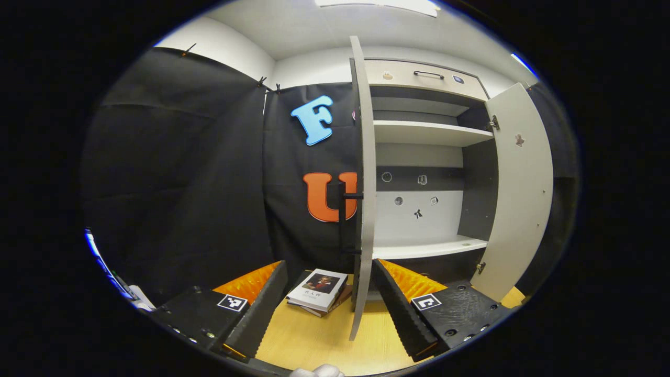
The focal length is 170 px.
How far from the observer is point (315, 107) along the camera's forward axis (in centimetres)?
87.8

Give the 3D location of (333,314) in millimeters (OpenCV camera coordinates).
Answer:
(4, 572, 505)

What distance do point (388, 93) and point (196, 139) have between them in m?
0.787

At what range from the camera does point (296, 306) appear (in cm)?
54.8

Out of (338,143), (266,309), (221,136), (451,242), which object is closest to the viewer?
(266,309)

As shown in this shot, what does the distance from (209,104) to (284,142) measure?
1.641 ft

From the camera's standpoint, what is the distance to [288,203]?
912mm

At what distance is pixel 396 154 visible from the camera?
2.122 feet

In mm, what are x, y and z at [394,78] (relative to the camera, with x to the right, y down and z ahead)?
(181, -371, 359)

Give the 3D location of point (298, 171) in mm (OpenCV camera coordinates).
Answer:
(-184, -119, 901)

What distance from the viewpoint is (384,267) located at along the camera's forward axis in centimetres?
13.2

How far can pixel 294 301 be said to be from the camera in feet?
1.742

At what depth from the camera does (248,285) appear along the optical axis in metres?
0.096

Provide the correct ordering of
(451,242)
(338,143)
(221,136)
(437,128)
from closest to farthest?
1. (437,128)
2. (451,242)
3. (221,136)
4. (338,143)

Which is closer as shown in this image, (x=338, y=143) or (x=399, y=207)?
(x=399, y=207)

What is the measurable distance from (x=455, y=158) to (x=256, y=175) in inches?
39.78

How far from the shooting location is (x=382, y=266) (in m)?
0.136

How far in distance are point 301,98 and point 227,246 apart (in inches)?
40.75

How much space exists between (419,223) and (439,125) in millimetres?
474

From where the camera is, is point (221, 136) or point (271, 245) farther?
point (271, 245)

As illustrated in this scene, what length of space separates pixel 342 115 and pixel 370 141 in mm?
772

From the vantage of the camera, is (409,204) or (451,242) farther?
(409,204)

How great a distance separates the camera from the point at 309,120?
0.882 meters
